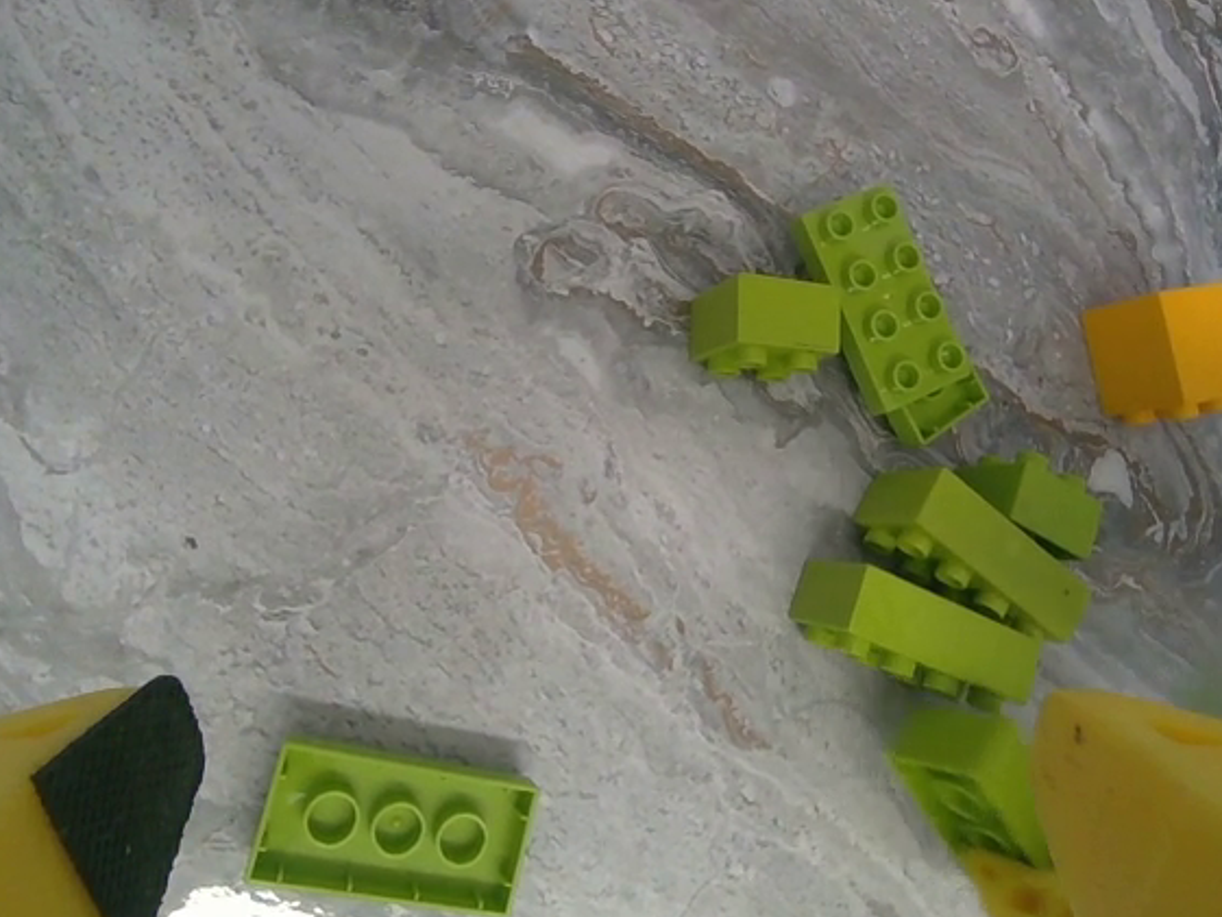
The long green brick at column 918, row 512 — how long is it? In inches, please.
2.8 inches
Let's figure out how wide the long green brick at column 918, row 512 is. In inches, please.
1.0 inches
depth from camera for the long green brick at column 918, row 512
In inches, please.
9.5 inches
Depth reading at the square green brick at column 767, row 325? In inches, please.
9.1 inches
